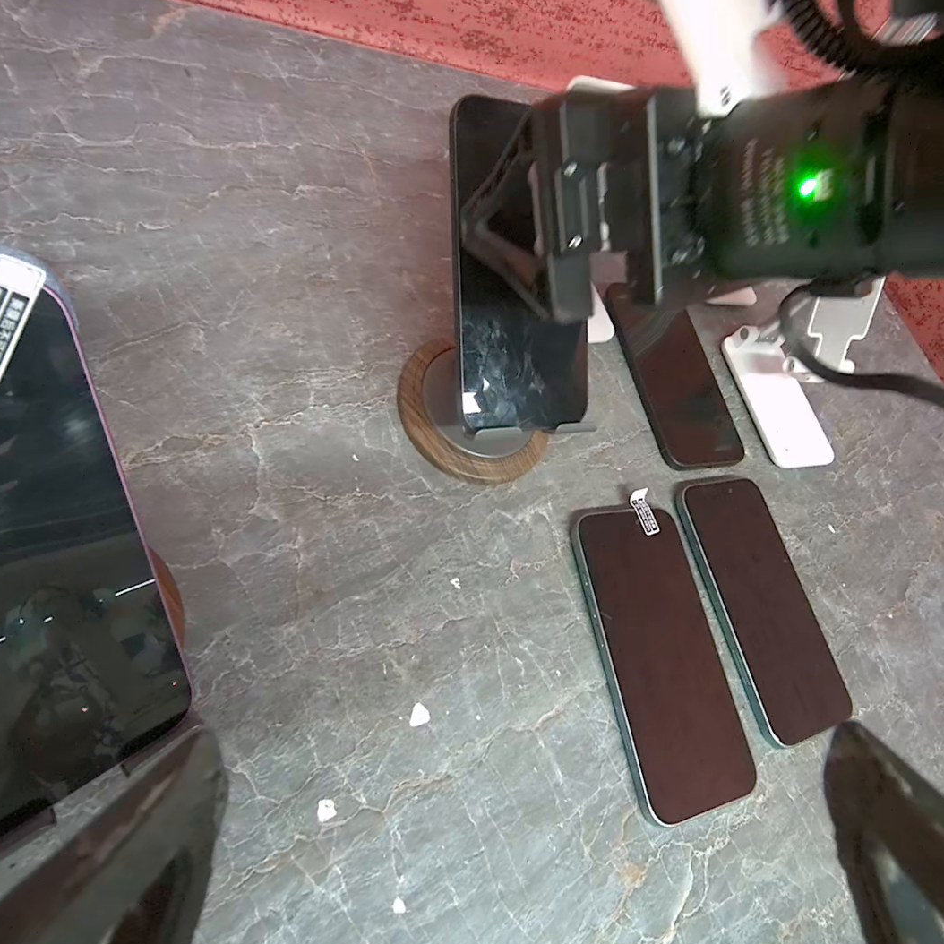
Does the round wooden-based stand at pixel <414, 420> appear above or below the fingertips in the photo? Above.
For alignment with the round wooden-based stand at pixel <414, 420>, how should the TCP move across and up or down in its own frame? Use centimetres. Left: 5.8 centimeters / down: 6.5 centimeters.
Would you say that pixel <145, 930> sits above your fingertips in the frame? No.
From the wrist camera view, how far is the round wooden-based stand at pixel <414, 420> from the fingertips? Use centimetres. Roughly 25.2 centimeters.
